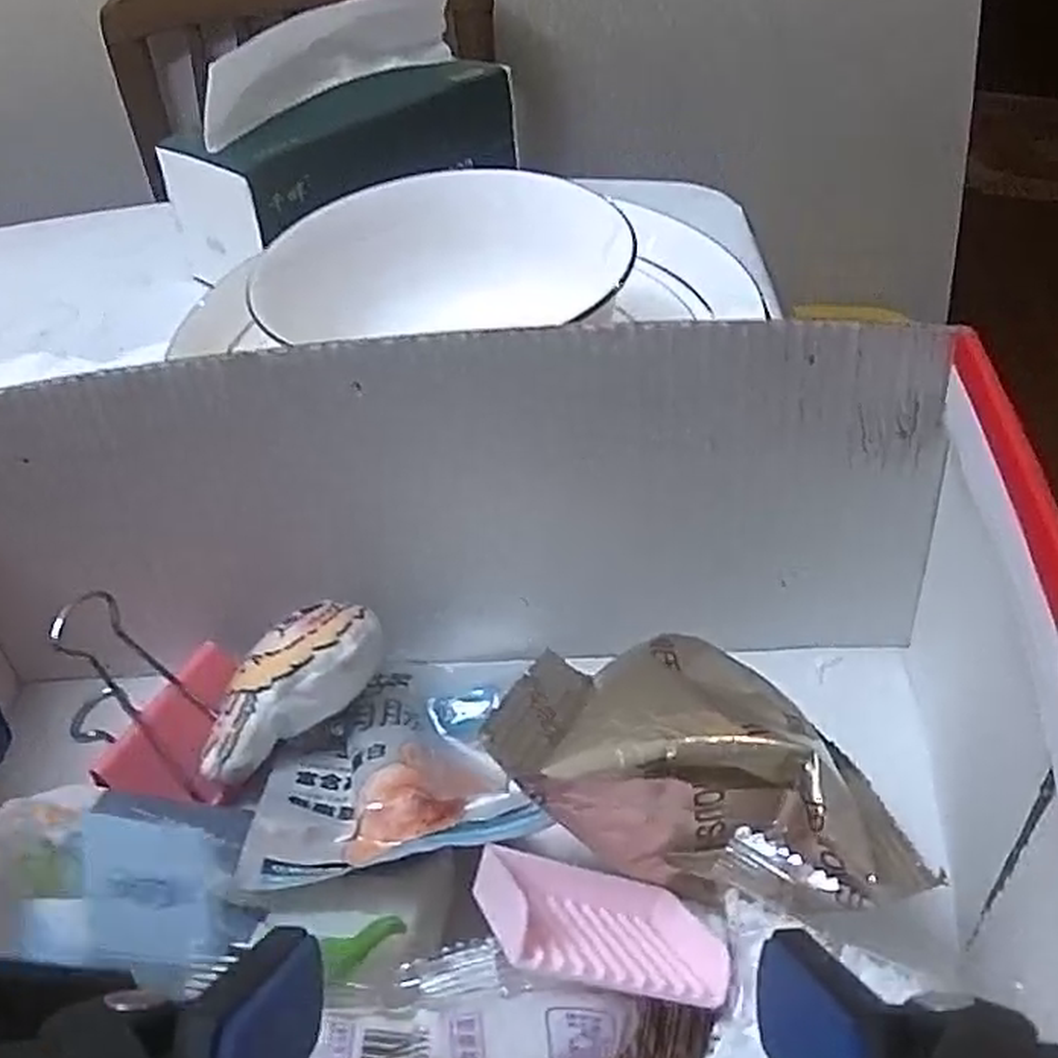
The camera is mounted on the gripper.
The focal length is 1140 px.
Should I advise someone starting from the crumpled brown foil packet seen at (692, 768) to search to the right in the image for the printed snack sachet seen at (403, 798)?
No
Pushed sideways the short way to the frame's border, which border does the crumpled brown foil packet seen at (692, 768) hit, left or right?
Right
